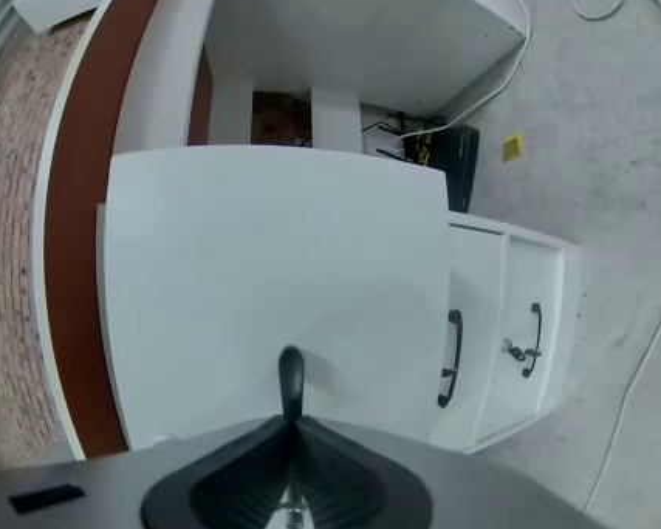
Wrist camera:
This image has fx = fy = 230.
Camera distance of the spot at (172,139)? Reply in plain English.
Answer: Somewhere near 7.0 inches.
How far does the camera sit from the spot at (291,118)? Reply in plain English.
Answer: Approximately 27.9 inches.
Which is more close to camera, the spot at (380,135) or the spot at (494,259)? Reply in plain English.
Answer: The spot at (494,259), by the look of it.
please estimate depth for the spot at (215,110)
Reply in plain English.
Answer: It's 21.0 inches away.
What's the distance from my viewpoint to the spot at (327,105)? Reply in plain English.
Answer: Close to 24.2 inches.
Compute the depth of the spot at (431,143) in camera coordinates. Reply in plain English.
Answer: Approximately 26.9 inches.
